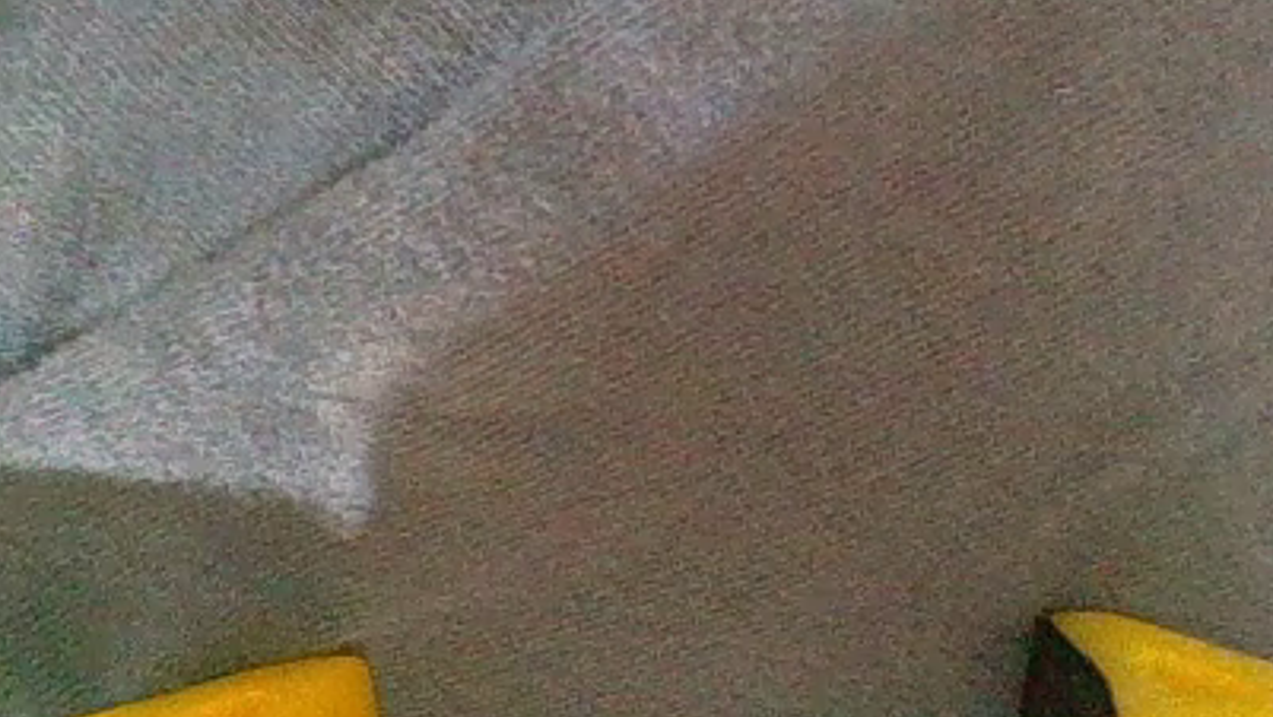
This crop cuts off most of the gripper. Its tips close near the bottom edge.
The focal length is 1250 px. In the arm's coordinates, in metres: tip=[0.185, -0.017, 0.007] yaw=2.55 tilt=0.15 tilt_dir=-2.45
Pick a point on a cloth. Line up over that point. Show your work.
Cloth: at (639, 99)
Spot straight below the gripper: (698, 683)
Offset right in the image: about -0.003 m
Offset up in the image: about 0.044 m
Image right, in the arm's axes = (cos(yaw), sin(yaw)) = (cos(2.55), sin(2.55)) = (-0.830, 0.558)
Image up, in the arm's axes = (-sin(yaw), cos(yaw)) = (-0.558, -0.830)
Move = offset right * image right + offset up * image up = -0.003 * (-0.830, 0.558) + 0.044 * (-0.558, -0.830) = (-0.022, -0.038) m
Goal = tip + move = (0.185, -0.017) + (-0.022, -0.038) = (0.163, -0.055) m
Length of the move = sqrt((-0.022)^2 + (-0.038)^2) = 0.044 m
Lined up already (within 0.02 m)? 0.044 >= 0.02, so no
